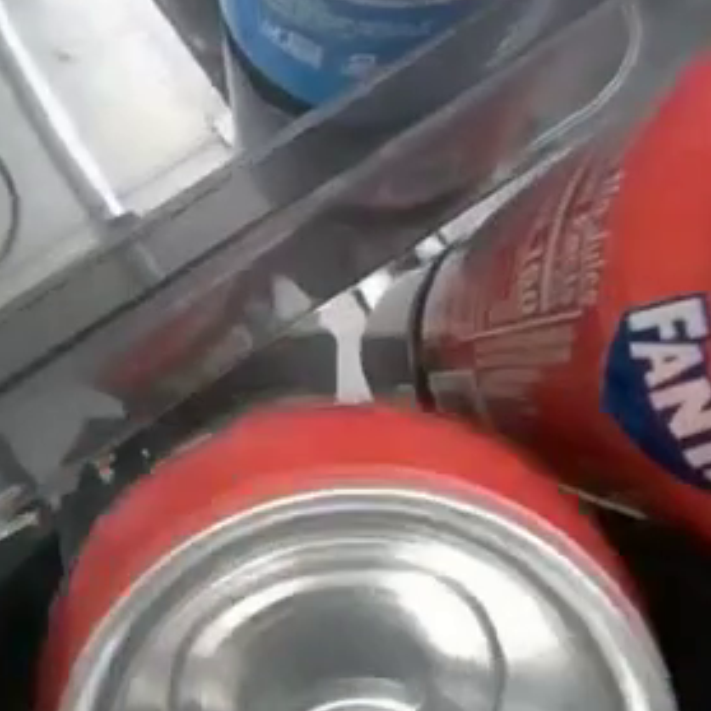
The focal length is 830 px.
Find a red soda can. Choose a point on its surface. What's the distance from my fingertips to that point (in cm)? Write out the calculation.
Where the fingertips would meet: at (333, 549), depth ≈ 10.9 cm
Red soda can: at (350, 681), depth ≈ 7.0 cm
Ahead = object depth - fingertip depth = 7.0 - 10.9 = -3.9 cm
Right of the fingertips ≈ -0.2 cm
Down from the fingertips ≈ 0.5 cm
Straight-line distance = sqrt(ahead^2 + right^2 + down^2) = sqrt((-3.9)^2 + (-0.2)^2 + 0.5^2) = 3.9 cm
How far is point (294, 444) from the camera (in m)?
0.079
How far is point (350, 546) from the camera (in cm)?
7.0
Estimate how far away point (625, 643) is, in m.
0.069
